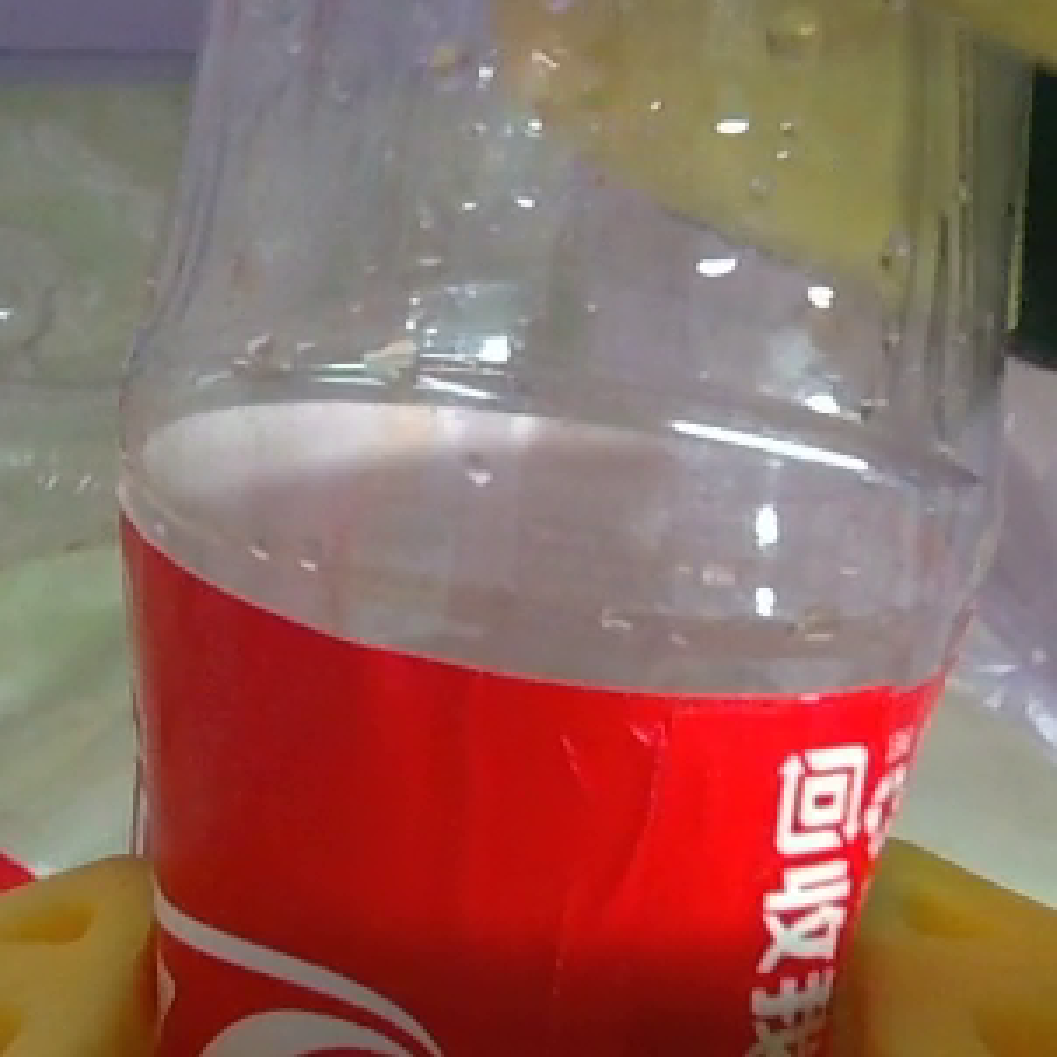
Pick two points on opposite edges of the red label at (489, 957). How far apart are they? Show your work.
Actual size ~ 3.6 cm
Edge pixels: (164, 893), (826, 1024)
Apparent size = sqrt((826 - 164)**2 + (1024 - 893)**2) = 675 px
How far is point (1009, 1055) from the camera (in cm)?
6.3
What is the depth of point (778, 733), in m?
0.066
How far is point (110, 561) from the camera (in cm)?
45.5
